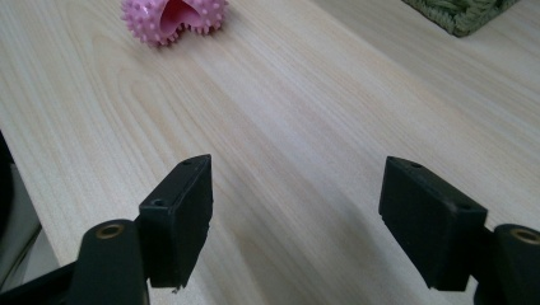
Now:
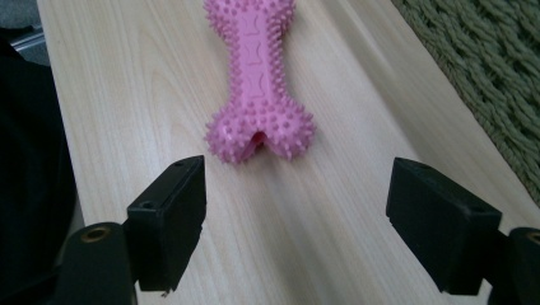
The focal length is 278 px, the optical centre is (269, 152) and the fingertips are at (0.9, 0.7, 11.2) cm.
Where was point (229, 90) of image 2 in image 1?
out of view
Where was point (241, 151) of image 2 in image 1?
[160, 23]
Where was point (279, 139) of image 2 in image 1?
[197, 4]
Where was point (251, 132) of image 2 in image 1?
[165, 0]
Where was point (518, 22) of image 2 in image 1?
out of view
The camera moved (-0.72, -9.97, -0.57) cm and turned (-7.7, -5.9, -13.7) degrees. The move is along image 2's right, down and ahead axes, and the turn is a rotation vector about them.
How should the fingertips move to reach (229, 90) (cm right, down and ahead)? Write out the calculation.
Match in image 1: out of view, so can't triangulate
Depth: about 15.6 cm
Right of the camera = (x - centre x) * depth / focal length = (229 - 269) * 15.6 / 278 = -2.2 cm
Down from the camera = (y - centre y) * depth / focal length = (90 - 152) * 15.6 / 278 = -3.5 cm
From the fingertips = (right, down, depth) - fingertips = (-2.2, -3.5, 15.6) - (0.9, 0.7, 11.2) = (-3.1, -4.2, 4.4) cm
If I closed now, would that point be between the fingertips? no
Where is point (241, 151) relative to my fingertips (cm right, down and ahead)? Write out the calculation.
Match in image 1: (160, 23)
Lens distortion: small
With the camera's turn undone = (160, 23) rotated by (7.7, 5.9, 13.7) degrees = (224, -41)
Disparity in y = -41 - 151 = -192 px
Pixels from centre = -41 - 152 = -193 px
Depth = (focal length * move down - pixels from centre * move ahead) / disparity = (278 * (-9.97) - (-193) * (-0.57)) / (-192) = (-2771.66 - 110.01) / (-192) = -2881.67 / (-192) = 15.0 cm
Right of the camera = (x - centre x) * depth / focal length = (241 - 269) * 15.0 / 278 = -1.5 cm
Down from the camera = (y - centre y) * depth / focal length = (151 - 152) * 15.0 / 278 = -0.1 cm
From the fingertips = (right, down, depth) - fingertips = (-1.5, -0.1, 15.0) - (0.9, 0.7, 11.2) = (-2.4, -0.8, 3.8) cm
If I closed now, would that point be between the fingertips? no
